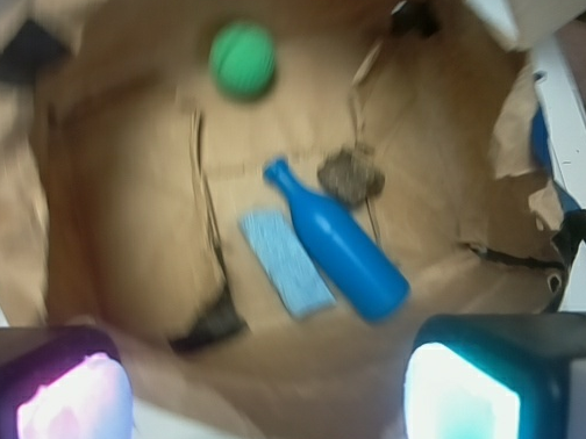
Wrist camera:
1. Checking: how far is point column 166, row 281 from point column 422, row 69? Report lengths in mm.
215 mm
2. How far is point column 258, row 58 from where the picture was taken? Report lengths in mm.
221 mm
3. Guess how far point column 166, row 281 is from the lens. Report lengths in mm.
235 mm
